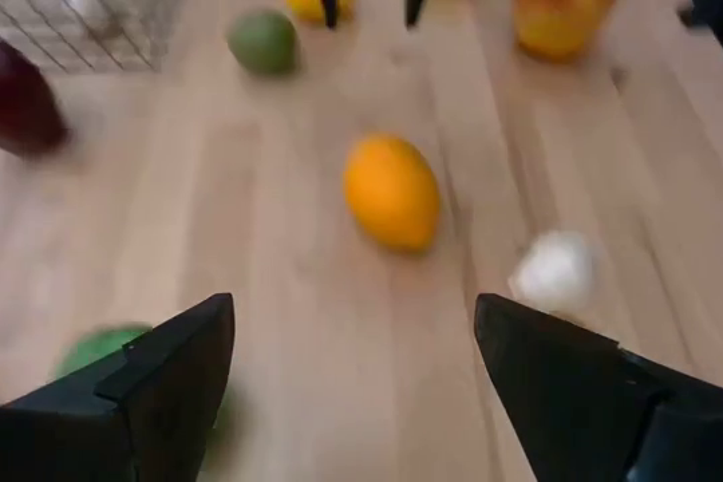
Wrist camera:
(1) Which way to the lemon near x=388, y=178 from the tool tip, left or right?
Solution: right
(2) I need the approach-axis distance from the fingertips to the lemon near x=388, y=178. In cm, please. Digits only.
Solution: 16.0
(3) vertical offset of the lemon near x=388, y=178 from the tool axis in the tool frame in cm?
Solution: 0.5 up
